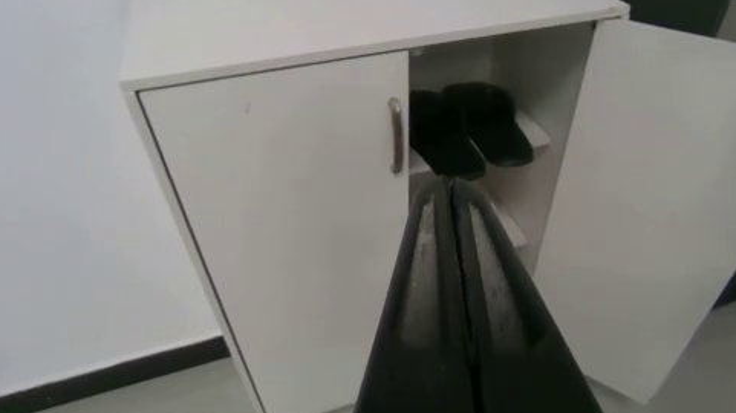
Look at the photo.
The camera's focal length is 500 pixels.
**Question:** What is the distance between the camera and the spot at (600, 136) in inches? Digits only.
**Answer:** 21.7

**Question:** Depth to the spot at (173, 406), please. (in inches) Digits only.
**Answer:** 36.8

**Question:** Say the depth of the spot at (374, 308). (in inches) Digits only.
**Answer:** 25.0

